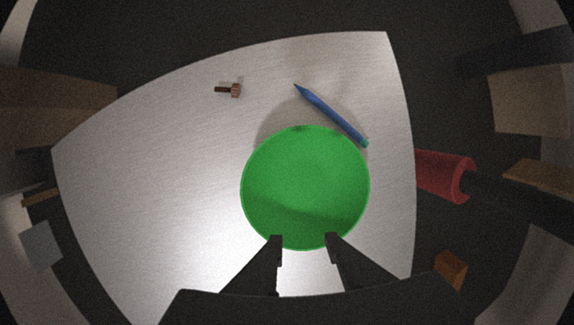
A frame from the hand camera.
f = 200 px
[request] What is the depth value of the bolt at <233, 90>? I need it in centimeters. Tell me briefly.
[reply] The range from the camera to the bolt at <233, 90> is 21.8 cm.
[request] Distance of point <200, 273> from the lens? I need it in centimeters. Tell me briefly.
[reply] The depth of point <200, 273> is 27.5 cm.
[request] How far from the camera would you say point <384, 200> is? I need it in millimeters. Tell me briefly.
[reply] In camera coordinates, point <384, 200> has a depth of 269 mm.
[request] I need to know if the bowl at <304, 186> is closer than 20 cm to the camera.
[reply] No
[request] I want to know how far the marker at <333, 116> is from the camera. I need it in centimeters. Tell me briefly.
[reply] The camera is separated from the marker at <333, 116> by 23.6 cm.
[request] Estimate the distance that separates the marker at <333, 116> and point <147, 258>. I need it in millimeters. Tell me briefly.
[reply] Taking depth into account, the marker at <333, 116> and point <147, 258> are 399 mm apart.
